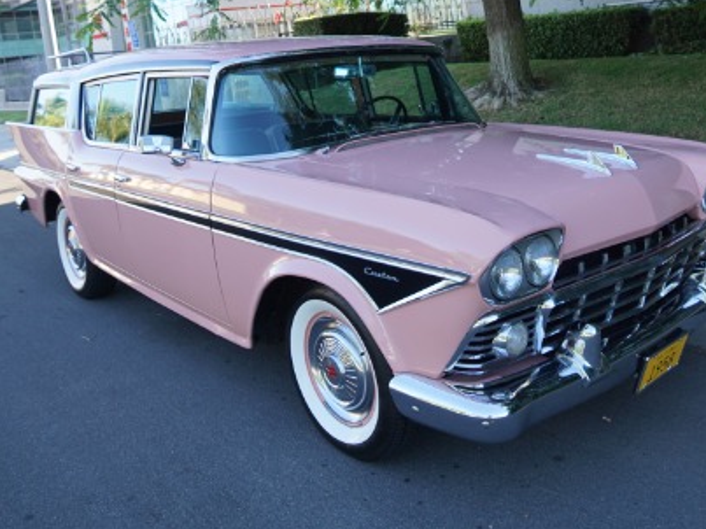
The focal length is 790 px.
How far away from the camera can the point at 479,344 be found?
2.75 m

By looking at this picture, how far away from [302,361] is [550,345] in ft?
4.06

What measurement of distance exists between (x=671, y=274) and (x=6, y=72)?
38656 millimetres

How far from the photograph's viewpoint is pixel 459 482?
321 centimetres

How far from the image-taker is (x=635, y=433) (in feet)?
11.2

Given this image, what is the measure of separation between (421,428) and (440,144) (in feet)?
4.52

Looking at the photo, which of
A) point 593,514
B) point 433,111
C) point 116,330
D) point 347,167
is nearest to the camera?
point 593,514

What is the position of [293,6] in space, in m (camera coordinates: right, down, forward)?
(-1.75, -7.61, 23.19)

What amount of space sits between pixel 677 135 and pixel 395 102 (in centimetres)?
517

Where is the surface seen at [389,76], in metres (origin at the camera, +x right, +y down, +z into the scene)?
(0.20, -1.03, 4.29)

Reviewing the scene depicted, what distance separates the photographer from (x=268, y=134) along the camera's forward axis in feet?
12.5

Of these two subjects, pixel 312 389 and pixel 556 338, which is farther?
pixel 312 389

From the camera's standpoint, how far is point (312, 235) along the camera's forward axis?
3198mm

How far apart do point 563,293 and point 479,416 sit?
54cm

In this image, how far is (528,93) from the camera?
1074 centimetres

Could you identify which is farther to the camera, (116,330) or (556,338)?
(116,330)

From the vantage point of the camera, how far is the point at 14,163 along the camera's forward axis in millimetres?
15113

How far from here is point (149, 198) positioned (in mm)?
4337

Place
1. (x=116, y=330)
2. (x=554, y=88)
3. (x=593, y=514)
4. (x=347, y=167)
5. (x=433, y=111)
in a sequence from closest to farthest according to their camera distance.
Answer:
(x=593, y=514), (x=347, y=167), (x=433, y=111), (x=116, y=330), (x=554, y=88)

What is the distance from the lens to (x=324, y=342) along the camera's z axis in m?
3.47

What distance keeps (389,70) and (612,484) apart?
95.7 inches

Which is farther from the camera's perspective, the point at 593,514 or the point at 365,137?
the point at 365,137

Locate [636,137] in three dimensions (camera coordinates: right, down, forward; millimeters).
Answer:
(1495, -668, 4045)
